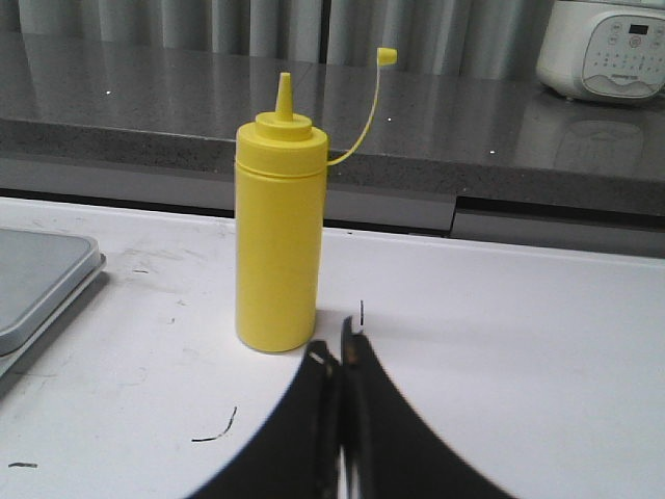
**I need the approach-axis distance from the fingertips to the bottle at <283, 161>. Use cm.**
Looks like 21.9 cm.

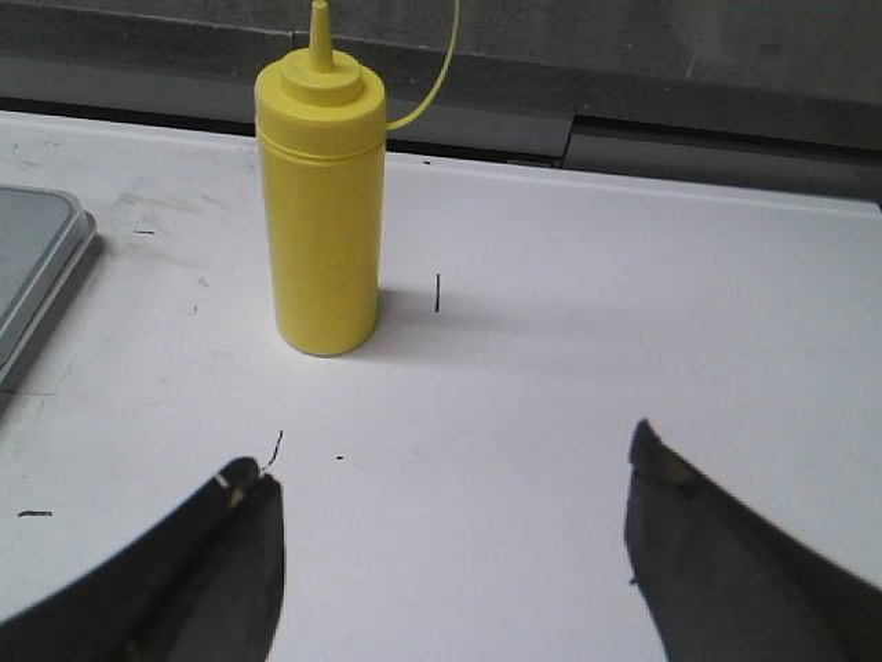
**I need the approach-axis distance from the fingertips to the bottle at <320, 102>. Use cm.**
Looks like 22.2 cm.

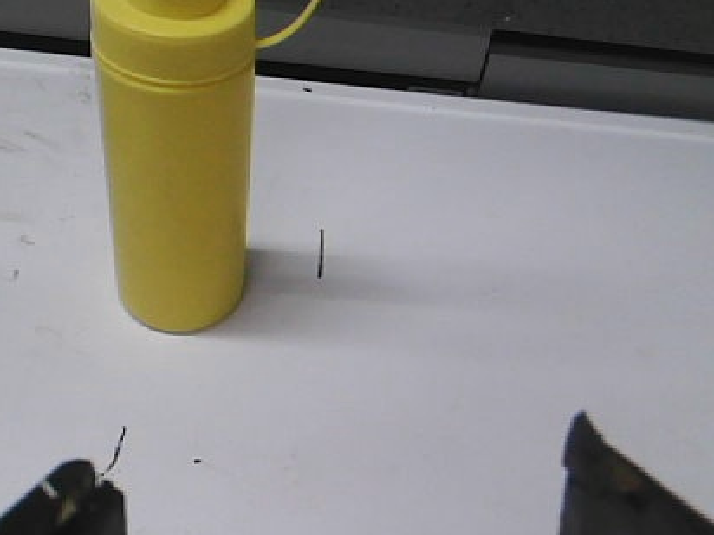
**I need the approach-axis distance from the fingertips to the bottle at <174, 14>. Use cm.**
Looks like 22.1 cm.

